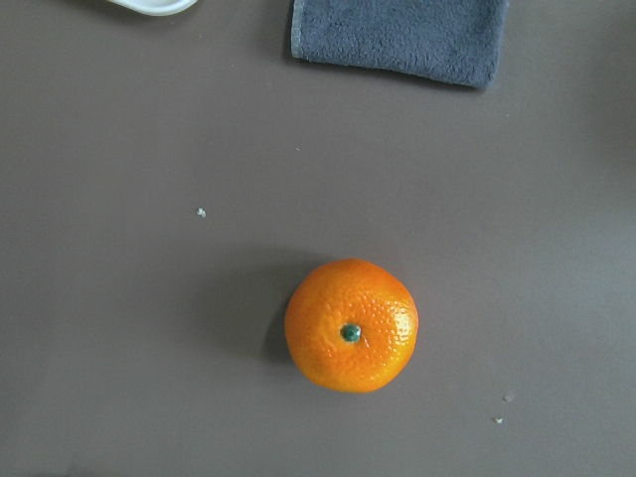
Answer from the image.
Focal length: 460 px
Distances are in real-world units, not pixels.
* **distance between pixel (x=473, y=231) and pixel (x=188, y=374):** 20 centimetres
* **pixel (x=569, y=258) z-depth:** 28 centimetres
* **estimated depth of pixel (x=295, y=385):** 29 centimetres
* **pixel (x=146, y=305) farther than pixel (x=372, y=278) by:** 5 centimetres
* **straight-line distance pixel (x=587, y=382) to pixel (x=372, y=278):** 16 centimetres
